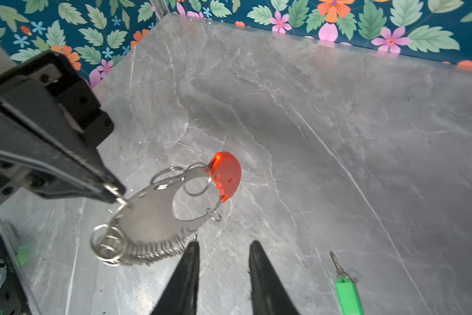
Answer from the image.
I want to know the distance between the gripper fingertips and the green key.
Around 26.0cm.
